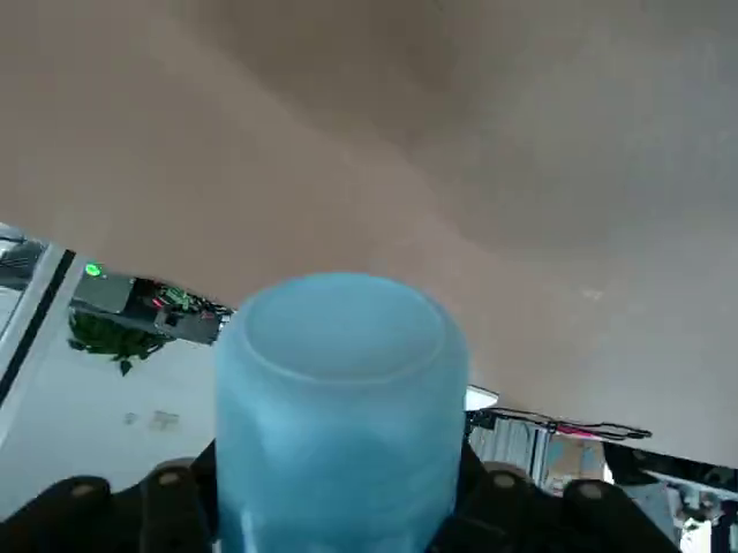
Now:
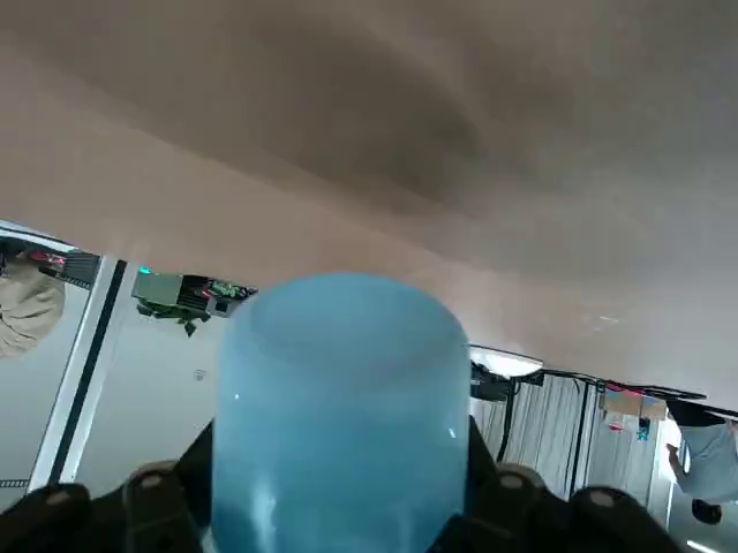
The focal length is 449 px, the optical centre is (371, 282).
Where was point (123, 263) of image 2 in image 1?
[70, 256]
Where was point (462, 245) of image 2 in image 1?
[471, 170]
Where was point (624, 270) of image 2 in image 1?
[632, 193]
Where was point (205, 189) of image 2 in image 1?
[206, 86]
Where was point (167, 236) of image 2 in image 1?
[135, 198]
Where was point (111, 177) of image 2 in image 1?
[97, 73]
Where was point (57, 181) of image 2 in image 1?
[25, 90]
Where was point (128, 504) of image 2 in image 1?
on the gripper
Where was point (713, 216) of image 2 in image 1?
out of view
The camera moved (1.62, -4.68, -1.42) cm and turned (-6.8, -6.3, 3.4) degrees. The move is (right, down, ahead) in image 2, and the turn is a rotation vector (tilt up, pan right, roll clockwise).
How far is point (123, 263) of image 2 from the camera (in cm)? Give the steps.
Same point in image 1: (70, 256)
Lens distortion: small
Without the rotation = (70, 256) rotated by (6.8, 6.3, -3.4) degrees = (132, 221)
Parallax in y = 221 - 263 = -42 px
Pixels from centre = 221 - 282 = -61 px
Depth = (focal length × move down - pixels from centre × move ahead) / parallax = (449 × (-4.68) - (-61) × (-1.42)) / (-42) = (-2101.32 - 86.62) / (-42) = -2187.94 / (-42) = 52.1 cm
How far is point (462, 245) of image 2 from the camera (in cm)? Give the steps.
Same point in image 1: (471, 170)
Lens distortion: small
Without the rotation = (471, 170) rotated by (6.8, 6.3, -3.4) degrees = (520, 99)
Parallax in y = 99 - 245 = -146 px
Pixels from centre = 99 - 282 = -183 px
Depth = (focal length × move down - pixels from centre × move ahead) / parallax = (449 × (-4.68) - (-183) × (-1.42)) / (-146) = (-2101.32 - 259.86) / (-146) = -2361.18 / (-146) = 16.2 cm
